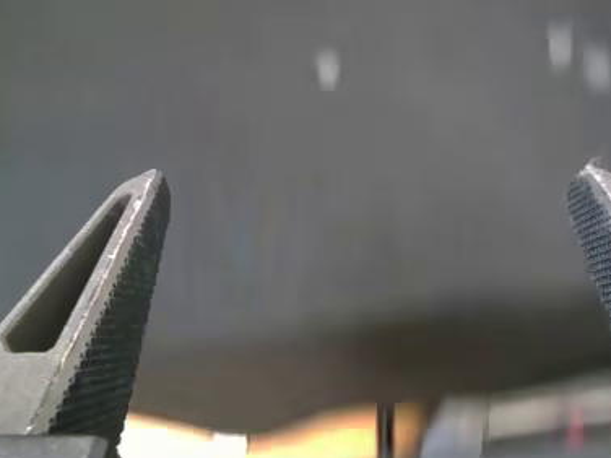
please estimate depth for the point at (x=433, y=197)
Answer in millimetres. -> 405
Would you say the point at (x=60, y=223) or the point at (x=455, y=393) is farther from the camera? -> point at (x=60, y=223)
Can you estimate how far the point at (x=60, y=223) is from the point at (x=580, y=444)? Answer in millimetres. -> 394
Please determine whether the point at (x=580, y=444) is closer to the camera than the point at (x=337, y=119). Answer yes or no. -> Yes
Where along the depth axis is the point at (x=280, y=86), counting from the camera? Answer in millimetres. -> 477
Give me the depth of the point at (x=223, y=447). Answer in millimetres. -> 362
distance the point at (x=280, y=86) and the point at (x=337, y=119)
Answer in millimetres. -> 65
